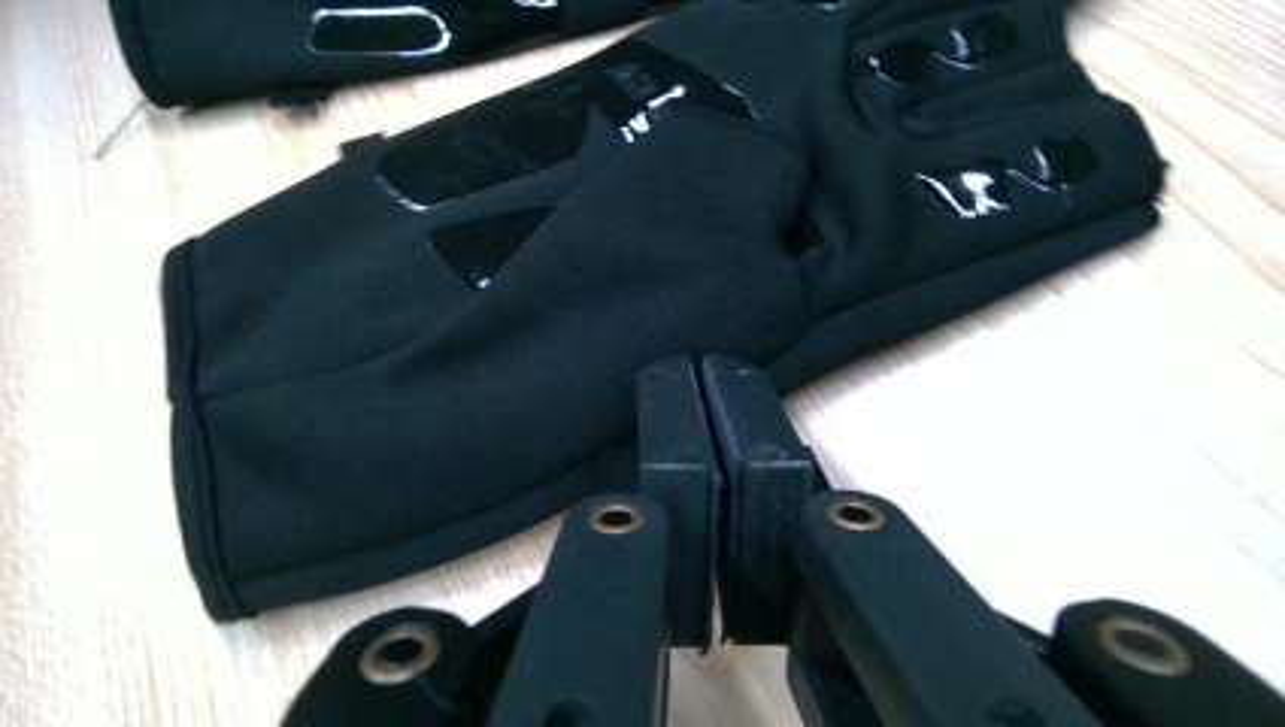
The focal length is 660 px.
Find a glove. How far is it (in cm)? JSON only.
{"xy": [804, 174], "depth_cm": 12.5}
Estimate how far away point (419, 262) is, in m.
0.117
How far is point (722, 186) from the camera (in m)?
0.111
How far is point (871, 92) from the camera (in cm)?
13.2
